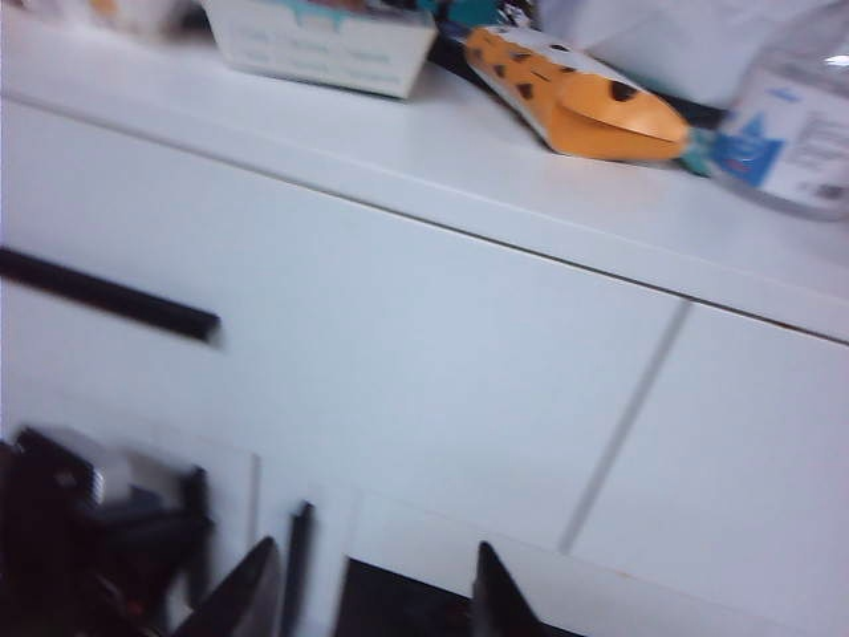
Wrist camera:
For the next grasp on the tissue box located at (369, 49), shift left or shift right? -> Easy: left.
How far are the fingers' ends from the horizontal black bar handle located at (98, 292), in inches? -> Approximately 11.6in.
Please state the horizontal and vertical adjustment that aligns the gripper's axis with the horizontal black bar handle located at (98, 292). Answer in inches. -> You'd move 7.0in left and 3.1in down.
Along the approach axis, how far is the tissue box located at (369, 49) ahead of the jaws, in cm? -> 30.7cm more.
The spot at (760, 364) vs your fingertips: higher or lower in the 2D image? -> The spot at (760, 364) is higher in the 2D image.
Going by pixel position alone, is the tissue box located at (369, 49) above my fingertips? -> Yes.
